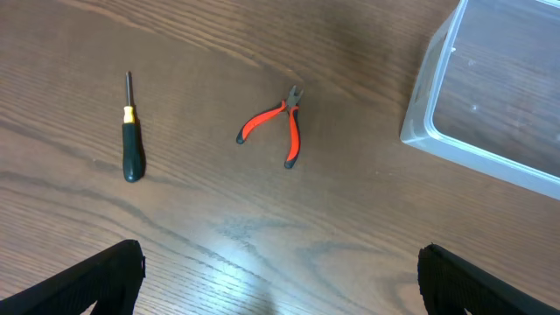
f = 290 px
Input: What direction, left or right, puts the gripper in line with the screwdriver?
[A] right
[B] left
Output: [B]
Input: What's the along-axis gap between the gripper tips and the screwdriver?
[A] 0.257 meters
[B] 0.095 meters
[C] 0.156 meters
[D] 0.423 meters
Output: [A]
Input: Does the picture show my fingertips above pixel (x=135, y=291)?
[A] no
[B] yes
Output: [B]
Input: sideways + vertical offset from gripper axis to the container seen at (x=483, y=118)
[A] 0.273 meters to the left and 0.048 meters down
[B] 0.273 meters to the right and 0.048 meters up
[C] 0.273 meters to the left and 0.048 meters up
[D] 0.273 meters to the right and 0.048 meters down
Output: [D]
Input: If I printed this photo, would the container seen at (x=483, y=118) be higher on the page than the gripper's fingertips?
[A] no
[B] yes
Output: [B]
